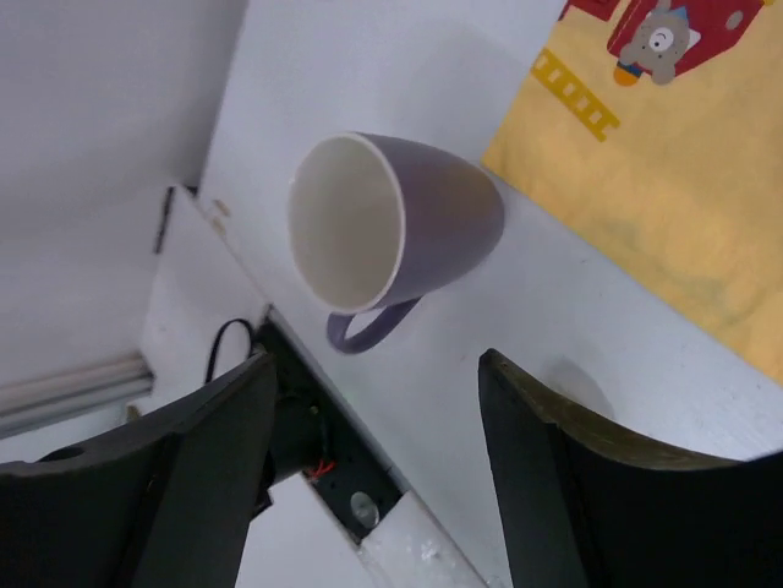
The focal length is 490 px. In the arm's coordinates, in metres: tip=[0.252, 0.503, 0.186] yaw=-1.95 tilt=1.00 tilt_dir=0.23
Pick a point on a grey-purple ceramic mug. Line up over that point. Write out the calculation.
Grey-purple ceramic mug: pixel (387, 208)
Going straight down, the gripper lands at: (570, 307)
Gap right in the picture ≈ -0.077 m
Gap up in the picture ≈ 0.053 m
Picture right, in the arm's axes = (cos(yaw), sin(yaw)) = (cos(-1.95), sin(-1.95)) = (-0.370, -0.929)
Picture up, in the arm's axes = (-sin(yaw), cos(yaw)) = (0.929, -0.370)
Move = gap right × picture right + gap up × picture up = -0.077 × (-0.370, -0.929) + 0.053 × (0.929, -0.370) = (0.078, 0.052) m
New position = tip + move = (0.252, 0.503) + (0.078, 0.052) = (0.330, 0.555) m
Length of the move = √(0.078² + 0.052²) = 0.094 m
Lined up before moving (within 0.02 m)? 0.094 ≥ 0.02, so no
